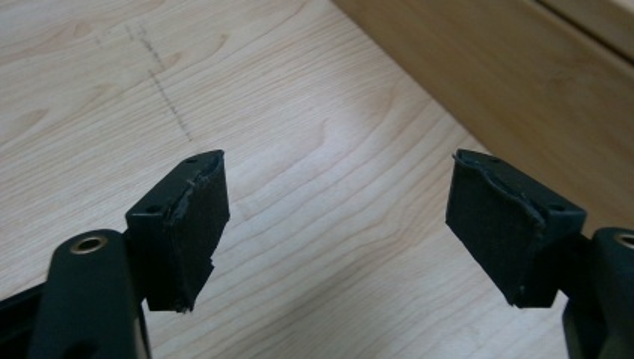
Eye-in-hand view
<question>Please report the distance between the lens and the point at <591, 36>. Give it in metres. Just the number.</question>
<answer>0.115</answer>
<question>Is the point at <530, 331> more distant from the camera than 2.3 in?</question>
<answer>yep</answer>
